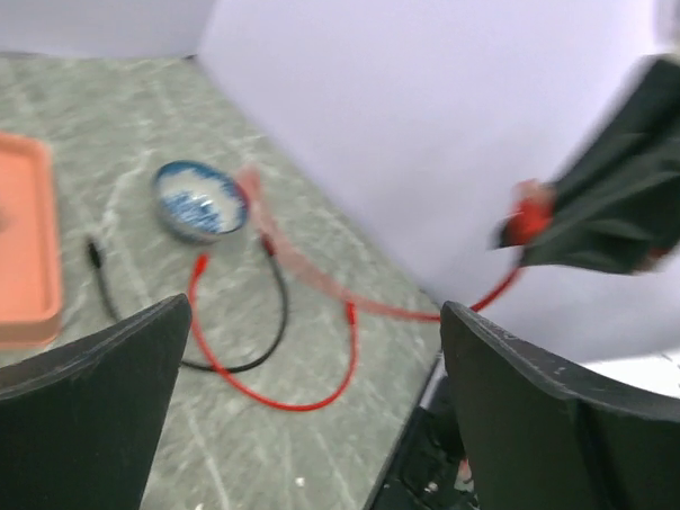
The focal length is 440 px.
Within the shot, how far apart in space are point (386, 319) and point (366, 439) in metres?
0.20

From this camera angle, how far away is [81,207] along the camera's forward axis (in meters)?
0.49

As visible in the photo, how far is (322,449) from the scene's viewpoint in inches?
18.82

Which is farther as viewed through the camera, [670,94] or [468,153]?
[468,153]

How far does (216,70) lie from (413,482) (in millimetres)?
782

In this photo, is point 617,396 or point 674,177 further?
point 674,177

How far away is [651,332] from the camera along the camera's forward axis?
2.288 feet

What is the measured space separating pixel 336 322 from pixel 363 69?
16.44 inches

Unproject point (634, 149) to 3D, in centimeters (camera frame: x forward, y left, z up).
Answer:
(21.6, -14.3, 5.2)

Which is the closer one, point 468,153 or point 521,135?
point 521,135

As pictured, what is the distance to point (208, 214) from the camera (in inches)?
22.82

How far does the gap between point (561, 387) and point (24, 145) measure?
1.808ft

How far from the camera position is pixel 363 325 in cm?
64.1

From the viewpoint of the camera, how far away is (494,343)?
103mm

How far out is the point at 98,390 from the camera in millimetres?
92

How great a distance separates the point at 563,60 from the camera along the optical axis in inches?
23.79

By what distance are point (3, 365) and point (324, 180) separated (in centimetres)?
59.4

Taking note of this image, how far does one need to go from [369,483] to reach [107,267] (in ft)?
1.22

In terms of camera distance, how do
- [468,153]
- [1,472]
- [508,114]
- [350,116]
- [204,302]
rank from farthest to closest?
[350,116] → [468,153] → [508,114] → [204,302] → [1,472]

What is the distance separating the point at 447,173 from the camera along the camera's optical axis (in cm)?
73.6

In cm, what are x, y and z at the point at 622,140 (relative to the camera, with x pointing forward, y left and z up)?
(21.9, -13.9, 5.7)

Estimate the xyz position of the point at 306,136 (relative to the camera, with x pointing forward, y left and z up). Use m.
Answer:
(0.822, 0.062, 0.220)

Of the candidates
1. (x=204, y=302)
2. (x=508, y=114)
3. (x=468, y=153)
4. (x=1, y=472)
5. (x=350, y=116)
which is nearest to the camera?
(x=1, y=472)
